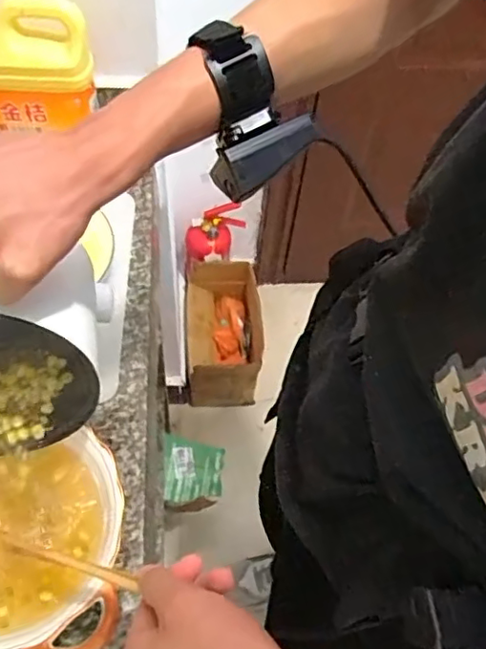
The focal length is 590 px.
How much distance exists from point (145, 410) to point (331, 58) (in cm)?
37.7

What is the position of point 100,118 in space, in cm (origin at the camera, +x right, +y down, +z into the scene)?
(-8.2, -11.6, 33.5)

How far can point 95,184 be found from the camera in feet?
1.094

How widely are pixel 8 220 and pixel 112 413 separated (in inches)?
12.39

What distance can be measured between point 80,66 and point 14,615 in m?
0.519

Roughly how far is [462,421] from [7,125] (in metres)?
0.587

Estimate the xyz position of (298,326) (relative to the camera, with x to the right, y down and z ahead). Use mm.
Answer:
(152, 10, 1679)

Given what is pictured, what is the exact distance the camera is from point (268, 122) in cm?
37.4

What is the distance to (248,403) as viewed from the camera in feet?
4.816

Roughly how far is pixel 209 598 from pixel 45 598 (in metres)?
0.217

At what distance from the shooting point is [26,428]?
0.473m

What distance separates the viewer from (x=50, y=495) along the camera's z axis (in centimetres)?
50.8

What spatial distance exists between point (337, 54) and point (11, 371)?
13.81 inches

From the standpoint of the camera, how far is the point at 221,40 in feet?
1.090

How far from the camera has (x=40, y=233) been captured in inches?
12.90

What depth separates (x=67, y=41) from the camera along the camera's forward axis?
61.6cm

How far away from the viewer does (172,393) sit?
1.422m

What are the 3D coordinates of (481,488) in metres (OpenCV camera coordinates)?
(0.123, 0.086, 0.308)
